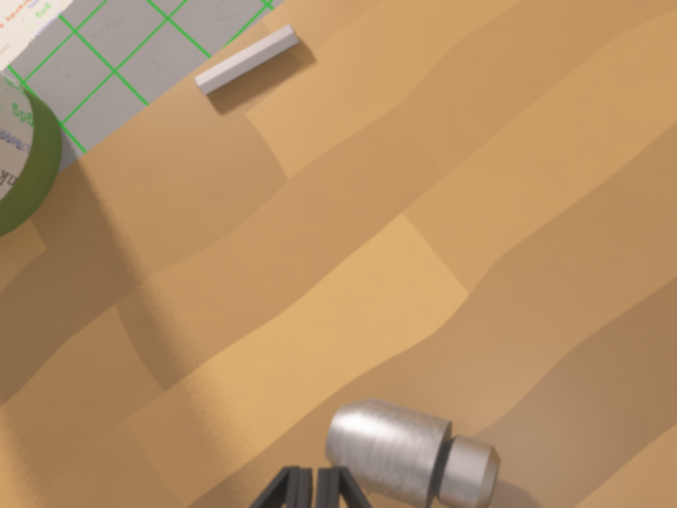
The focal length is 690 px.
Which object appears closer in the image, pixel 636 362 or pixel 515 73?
pixel 636 362

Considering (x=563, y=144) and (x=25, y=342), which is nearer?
(x=563, y=144)

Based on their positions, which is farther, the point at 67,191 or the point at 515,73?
the point at 67,191

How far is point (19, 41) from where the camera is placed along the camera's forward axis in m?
1.257

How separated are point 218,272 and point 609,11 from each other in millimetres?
143

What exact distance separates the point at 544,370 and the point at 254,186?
104mm

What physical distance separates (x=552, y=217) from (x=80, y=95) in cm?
16.9

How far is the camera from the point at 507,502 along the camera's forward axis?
0.574ft

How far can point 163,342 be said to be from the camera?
0.701 ft

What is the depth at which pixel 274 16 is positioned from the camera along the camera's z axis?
236mm

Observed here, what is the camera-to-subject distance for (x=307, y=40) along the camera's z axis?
0.753 ft

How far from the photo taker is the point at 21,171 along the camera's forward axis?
0.228 m

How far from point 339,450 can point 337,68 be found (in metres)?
0.121

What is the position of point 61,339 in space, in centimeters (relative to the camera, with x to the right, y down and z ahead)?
(-8.8, 2.7, 22.4)

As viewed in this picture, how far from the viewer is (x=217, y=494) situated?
196 mm

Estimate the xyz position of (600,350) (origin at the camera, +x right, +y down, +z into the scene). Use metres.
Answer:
(0.069, 0.026, 0.179)

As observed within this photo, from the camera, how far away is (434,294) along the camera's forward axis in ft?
0.639
